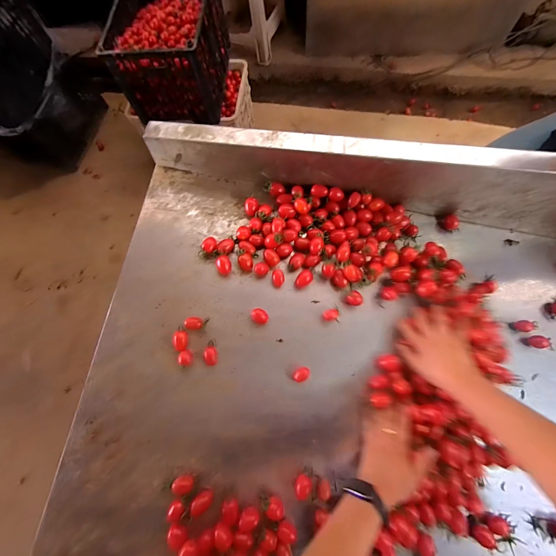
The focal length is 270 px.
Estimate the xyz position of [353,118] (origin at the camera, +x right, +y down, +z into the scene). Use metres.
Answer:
(0.377, -0.794, 1.353)

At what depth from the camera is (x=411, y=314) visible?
21.35 inches

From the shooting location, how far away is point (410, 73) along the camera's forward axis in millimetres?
1440

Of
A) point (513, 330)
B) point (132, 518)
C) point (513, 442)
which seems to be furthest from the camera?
point (513, 330)

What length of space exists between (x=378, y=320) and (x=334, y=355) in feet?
0.392

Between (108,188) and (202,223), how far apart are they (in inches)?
40.95

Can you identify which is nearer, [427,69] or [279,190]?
[279,190]

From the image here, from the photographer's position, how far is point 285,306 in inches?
21.51

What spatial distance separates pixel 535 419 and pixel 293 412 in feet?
1.113

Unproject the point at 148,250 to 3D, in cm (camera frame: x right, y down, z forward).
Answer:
(-26.1, -5.6, 54.9)

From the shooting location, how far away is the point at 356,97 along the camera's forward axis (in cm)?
157.2

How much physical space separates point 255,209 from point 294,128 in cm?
101.9

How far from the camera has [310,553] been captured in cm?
33.0

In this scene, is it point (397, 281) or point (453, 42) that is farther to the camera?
point (453, 42)

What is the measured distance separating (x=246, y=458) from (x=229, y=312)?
0.257m

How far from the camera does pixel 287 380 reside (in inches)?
20.06

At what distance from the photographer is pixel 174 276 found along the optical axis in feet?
1.771

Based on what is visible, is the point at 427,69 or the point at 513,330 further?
the point at 427,69

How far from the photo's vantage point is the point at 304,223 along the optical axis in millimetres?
571

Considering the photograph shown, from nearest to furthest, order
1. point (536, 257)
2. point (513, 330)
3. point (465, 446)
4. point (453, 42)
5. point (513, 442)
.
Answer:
1. point (513, 442)
2. point (465, 446)
3. point (513, 330)
4. point (536, 257)
5. point (453, 42)

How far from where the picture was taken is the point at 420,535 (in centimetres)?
44.4

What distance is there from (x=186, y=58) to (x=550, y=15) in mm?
1752

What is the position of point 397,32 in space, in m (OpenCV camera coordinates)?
(0.592, -1.211, 1.338)
